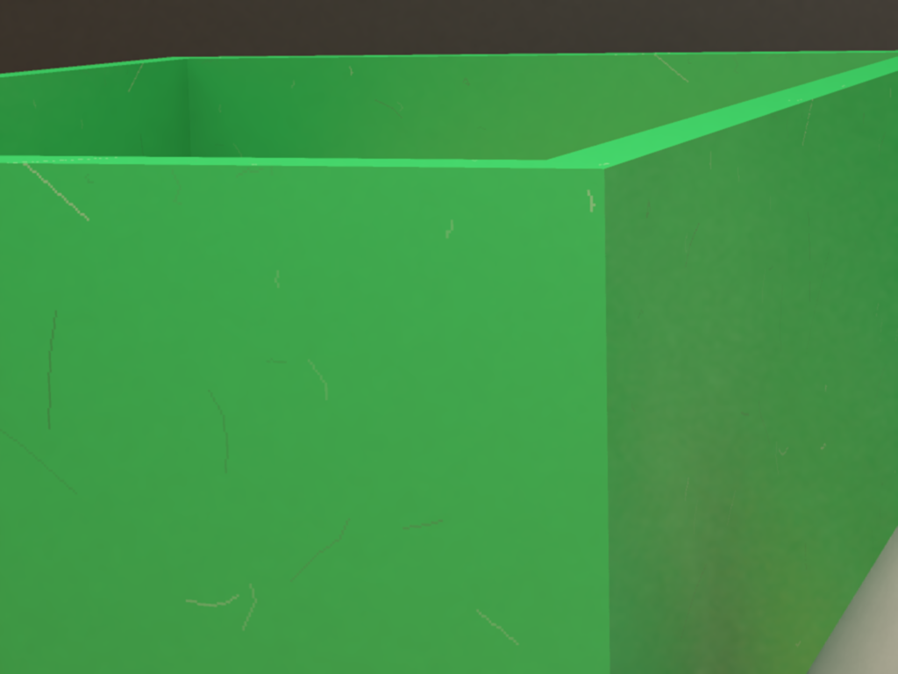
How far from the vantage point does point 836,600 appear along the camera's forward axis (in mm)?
479

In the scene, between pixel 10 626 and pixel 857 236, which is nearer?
pixel 10 626

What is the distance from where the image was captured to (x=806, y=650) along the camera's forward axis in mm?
448

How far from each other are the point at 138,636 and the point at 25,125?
1.056ft

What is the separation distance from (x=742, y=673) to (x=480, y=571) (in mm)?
96

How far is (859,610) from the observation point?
13.79 inches

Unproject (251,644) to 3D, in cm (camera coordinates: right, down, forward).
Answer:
(-2.9, 4.6, 32.5)

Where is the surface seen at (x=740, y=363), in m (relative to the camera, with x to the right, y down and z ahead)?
(0.051, 0.005, 0.379)

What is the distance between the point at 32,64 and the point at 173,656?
29.84 inches

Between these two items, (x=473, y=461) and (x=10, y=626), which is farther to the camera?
(x=10, y=626)

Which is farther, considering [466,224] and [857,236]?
[857,236]

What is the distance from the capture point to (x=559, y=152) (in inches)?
26.81

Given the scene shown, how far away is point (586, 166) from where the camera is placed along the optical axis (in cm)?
29.9

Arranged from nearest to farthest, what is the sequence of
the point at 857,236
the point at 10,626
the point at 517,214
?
the point at 517,214, the point at 10,626, the point at 857,236

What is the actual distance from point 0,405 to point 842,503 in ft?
0.711

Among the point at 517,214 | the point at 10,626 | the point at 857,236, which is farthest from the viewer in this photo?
the point at 857,236

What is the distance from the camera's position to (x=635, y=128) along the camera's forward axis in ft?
2.203

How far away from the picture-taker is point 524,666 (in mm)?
311

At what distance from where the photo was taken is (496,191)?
30.0 centimetres

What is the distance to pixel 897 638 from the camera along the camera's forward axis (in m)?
0.339

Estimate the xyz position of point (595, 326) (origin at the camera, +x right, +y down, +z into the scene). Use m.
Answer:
(0.020, -0.001, 0.299)

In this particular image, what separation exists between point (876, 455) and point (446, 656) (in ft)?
0.773

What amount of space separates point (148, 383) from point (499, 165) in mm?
64
